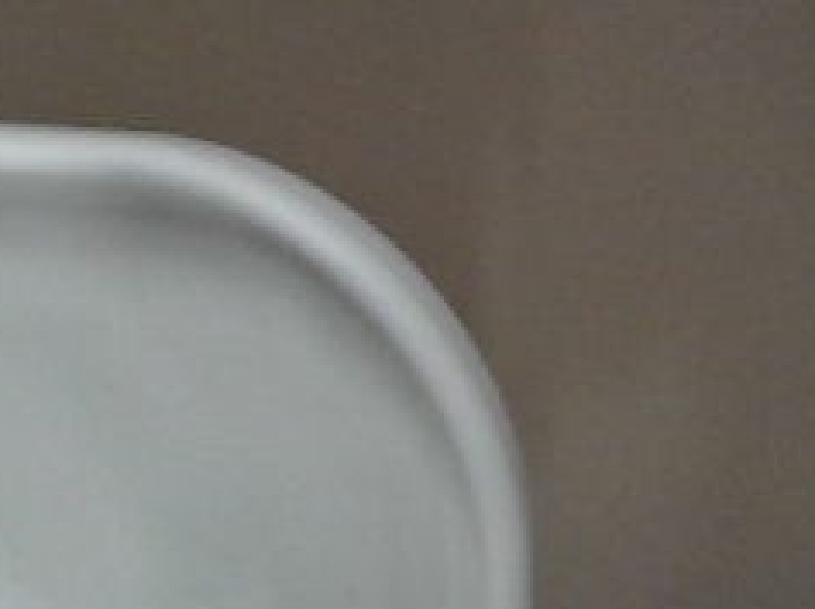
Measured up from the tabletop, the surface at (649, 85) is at 0 centimetres.
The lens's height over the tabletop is 20 centimetres.
